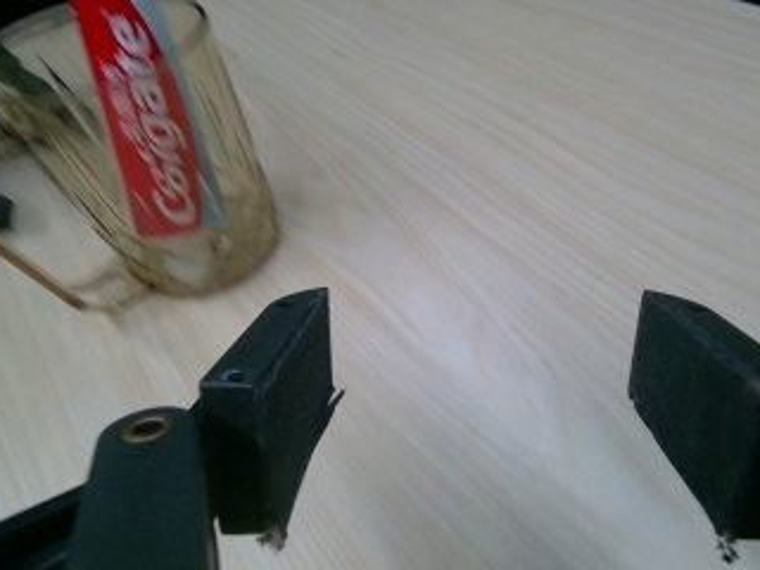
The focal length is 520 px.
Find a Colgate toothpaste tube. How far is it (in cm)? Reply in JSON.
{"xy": [153, 129], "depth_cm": 17.9}
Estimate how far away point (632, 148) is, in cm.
28.1
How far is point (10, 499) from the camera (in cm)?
17.9
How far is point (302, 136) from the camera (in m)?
0.31
